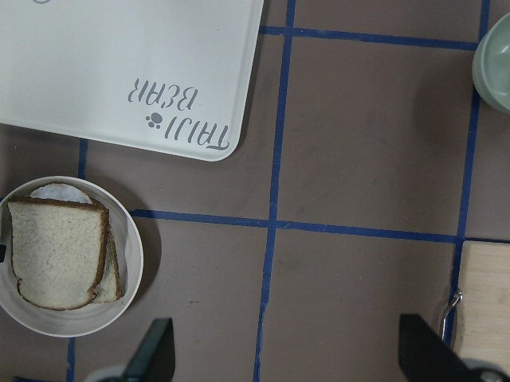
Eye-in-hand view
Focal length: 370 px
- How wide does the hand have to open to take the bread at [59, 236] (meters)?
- 0.112 meters
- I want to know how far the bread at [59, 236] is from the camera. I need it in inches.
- 17.0 inches
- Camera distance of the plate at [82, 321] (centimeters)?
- 46.9 centimeters
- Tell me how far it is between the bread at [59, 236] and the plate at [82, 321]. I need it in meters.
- 0.119 meters
